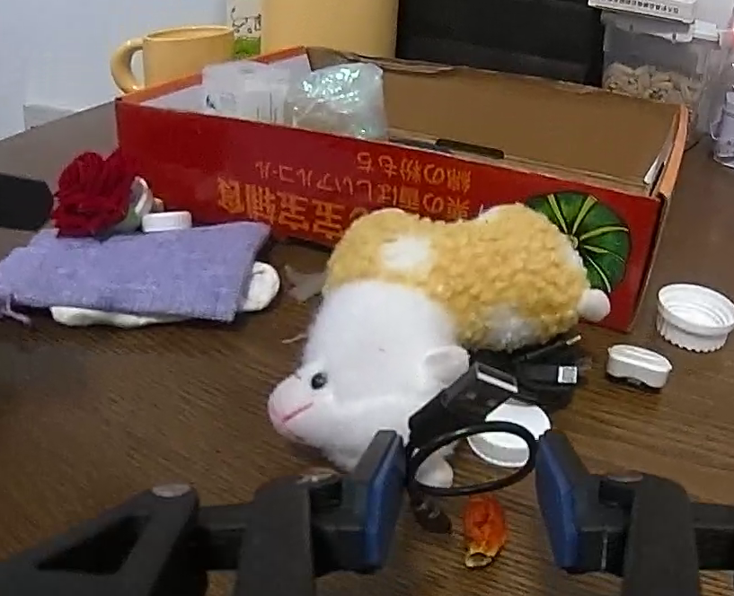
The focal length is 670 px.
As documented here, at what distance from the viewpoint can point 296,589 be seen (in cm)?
6.8

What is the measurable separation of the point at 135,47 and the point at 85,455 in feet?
1.756

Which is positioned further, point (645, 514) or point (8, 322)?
point (8, 322)

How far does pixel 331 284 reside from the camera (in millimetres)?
257

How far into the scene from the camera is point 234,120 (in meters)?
0.346

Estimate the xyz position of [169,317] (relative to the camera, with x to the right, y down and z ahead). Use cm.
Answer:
(-9.1, 0.9, 29.7)

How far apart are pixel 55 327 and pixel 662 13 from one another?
0.534 m

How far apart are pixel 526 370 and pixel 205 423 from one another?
4.90 inches

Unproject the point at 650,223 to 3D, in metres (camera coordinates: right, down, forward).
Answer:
(0.122, -0.033, 0.270)

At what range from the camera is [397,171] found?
316 mm

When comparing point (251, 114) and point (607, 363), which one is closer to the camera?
point (607, 363)

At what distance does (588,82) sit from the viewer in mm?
616

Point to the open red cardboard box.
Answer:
(380,197)

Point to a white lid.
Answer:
[510,440]

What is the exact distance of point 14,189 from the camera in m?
0.212

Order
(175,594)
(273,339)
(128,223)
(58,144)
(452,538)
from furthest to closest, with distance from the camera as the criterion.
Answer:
(58,144), (128,223), (273,339), (452,538), (175,594)

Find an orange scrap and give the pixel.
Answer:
(483, 525)

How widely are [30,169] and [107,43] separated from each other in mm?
747

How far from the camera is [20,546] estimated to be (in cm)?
18.9

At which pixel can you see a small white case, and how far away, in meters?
[638, 366], 0.255 meters

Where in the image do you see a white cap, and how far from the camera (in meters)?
(696, 319), 0.290 meters

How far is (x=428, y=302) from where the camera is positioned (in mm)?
233
